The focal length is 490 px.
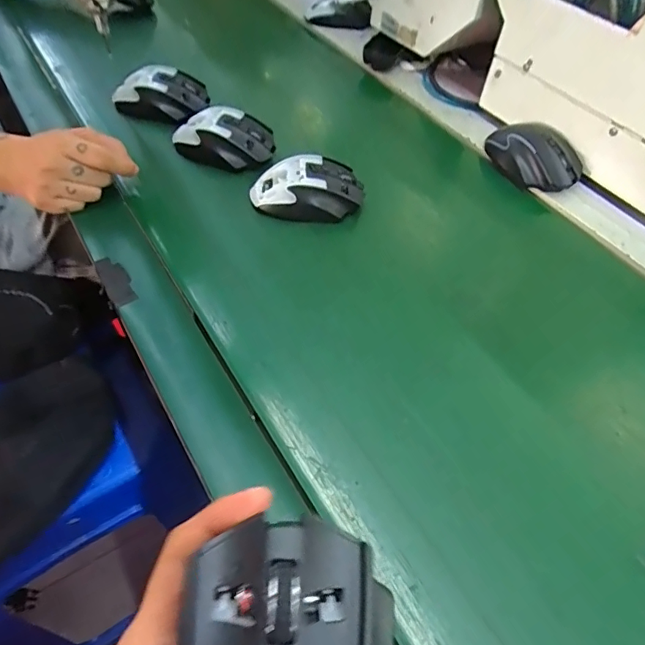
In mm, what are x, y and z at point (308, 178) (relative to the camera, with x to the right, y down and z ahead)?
(-14, -145, 496)

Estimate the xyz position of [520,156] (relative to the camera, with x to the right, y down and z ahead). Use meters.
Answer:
(0.226, -0.190, 0.561)

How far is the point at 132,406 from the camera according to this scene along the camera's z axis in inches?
22.22

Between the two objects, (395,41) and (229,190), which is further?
(395,41)

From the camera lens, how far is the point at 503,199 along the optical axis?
61.9 cm

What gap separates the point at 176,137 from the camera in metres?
0.573

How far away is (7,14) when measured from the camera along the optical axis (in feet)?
2.797

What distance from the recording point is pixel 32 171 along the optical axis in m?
0.462

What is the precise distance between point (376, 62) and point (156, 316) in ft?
1.765

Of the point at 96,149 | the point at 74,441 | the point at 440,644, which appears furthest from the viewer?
the point at 74,441

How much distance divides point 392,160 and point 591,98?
0.980ft

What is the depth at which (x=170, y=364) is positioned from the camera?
396 mm

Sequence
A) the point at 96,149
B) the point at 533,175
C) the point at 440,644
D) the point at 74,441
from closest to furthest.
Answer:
the point at 440,644
the point at 96,149
the point at 74,441
the point at 533,175

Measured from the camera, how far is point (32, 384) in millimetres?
555

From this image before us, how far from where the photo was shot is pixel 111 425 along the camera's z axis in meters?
0.541

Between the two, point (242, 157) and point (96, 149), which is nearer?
point (96, 149)

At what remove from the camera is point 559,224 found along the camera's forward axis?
57.5cm

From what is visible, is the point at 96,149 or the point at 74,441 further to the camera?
the point at 74,441

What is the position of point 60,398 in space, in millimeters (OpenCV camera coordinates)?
(-291, 85, 545)

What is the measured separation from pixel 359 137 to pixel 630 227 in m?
0.422

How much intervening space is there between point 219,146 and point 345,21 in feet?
1.438

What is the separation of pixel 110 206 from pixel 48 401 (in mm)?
225

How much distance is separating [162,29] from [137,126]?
0.390m
